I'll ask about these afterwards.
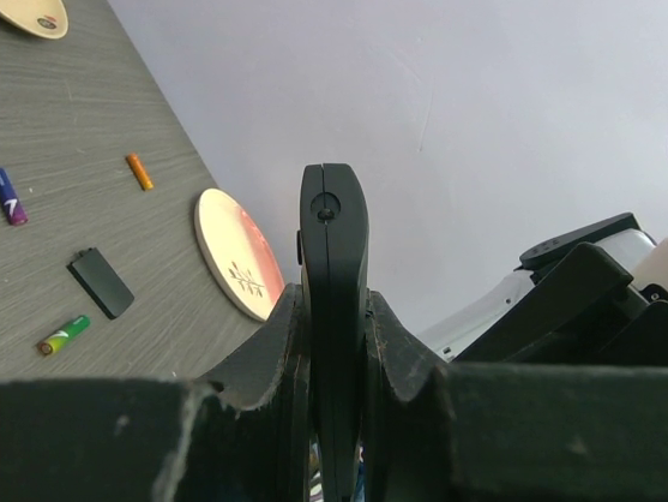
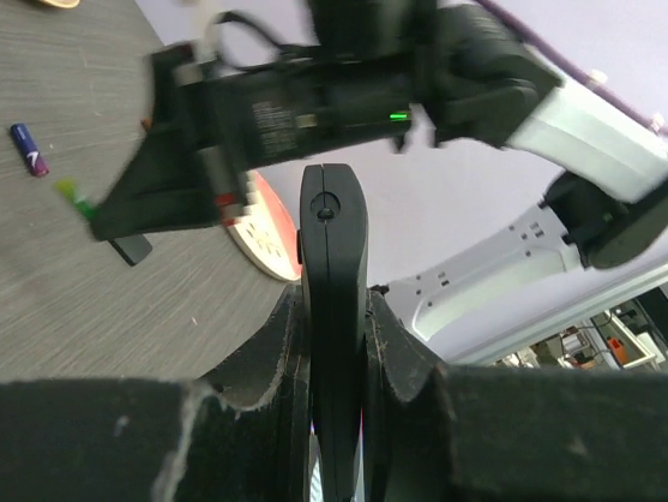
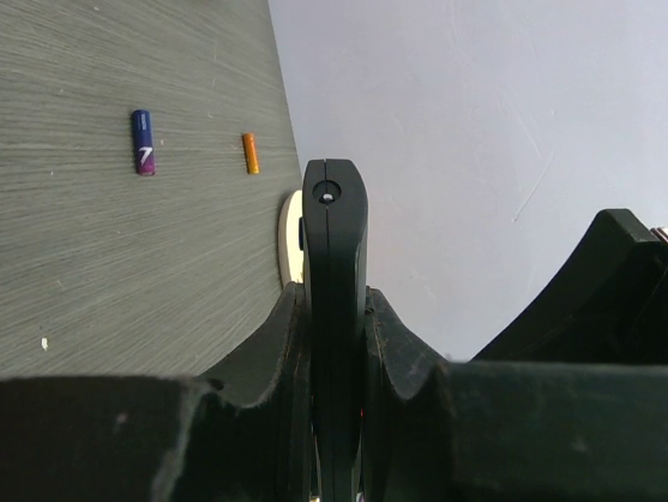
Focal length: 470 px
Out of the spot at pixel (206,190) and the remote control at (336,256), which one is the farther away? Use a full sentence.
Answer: Depth comparison of the spot at pixel (206,190) and the remote control at (336,256): the farther is the spot at pixel (206,190).
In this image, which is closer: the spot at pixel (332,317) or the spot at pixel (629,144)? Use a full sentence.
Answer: Comparing the spot at pixel (332,317) with the spot at pixel (629,144), the nearer to the camera is the spot at pixel (332,317).
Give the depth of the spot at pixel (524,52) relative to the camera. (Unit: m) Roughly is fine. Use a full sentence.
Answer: Looking through the camera, the spot at pixel (524,52) is about 0.66 meters away.
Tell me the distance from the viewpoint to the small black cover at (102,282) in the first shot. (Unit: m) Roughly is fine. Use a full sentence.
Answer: The camera is separated from the small black cover at (102,282) in the first shot by 0.39 meters.
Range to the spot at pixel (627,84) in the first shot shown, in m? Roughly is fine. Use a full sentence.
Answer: The camera is separated from the spot at pixel (627,84) in the first shot shown by 0.70 meters.
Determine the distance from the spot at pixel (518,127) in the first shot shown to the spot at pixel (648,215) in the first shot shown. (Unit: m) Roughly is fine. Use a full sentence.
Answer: Between the spot at pixel (518,127) in the first shot shown and the spot at pixel (648,215) in the first shot shown, the distance is 0.26 meters.
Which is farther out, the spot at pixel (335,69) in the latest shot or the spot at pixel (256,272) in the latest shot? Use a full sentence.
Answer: As for the spot at pixel (335,69) in the latest shot and the spot at pixel (256,272) in the latest shot, the farther away is the spot at pixel (335,69) in the latest shot.
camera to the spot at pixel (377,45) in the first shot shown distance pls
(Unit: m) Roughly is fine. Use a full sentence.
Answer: The spot at pixel (377,45) in the first shot shown lies at roughly 0.72 meters from the camera.
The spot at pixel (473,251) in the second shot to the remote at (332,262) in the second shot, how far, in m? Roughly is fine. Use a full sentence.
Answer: The segment joining the spot at pixel (473,251) in the second shot and the remote at (332,262) in the second shot has a length of 0.42 meters.
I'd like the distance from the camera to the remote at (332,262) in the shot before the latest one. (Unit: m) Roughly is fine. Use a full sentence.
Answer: The remote at (332,262) in the shot before the latest one is at a depth of 0.09 meters.
